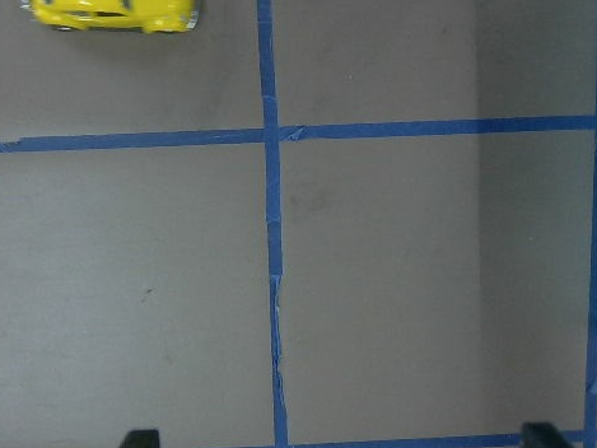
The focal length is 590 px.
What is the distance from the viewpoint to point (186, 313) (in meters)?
0.439

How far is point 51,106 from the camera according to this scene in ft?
1.362

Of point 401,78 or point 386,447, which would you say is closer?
point 401,78

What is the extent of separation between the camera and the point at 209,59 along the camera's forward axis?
0.414m

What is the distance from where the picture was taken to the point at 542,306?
445mm

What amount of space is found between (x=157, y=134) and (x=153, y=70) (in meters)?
0.044

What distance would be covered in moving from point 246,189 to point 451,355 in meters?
0.200

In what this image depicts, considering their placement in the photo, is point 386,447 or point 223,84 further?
point 386,447

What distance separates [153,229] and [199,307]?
67 millimetres

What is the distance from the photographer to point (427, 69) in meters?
0.417

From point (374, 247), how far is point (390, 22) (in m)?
0.161

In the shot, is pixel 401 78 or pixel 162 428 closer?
pixel 401 78

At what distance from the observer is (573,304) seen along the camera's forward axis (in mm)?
446

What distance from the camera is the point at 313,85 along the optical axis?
41.7 cm

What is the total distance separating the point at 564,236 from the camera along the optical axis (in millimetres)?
438

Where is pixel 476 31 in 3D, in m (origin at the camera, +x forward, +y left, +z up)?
(0.414, -0.126, 0.136)

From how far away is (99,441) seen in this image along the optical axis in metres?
0.451

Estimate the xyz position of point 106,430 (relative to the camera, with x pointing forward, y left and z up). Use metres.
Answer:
(0.451, 0.147, -0.158)

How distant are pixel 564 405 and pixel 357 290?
0.616 ft

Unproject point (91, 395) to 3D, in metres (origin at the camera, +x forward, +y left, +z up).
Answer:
(0.446, 0.157, -0.130)

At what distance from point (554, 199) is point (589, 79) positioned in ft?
0.291
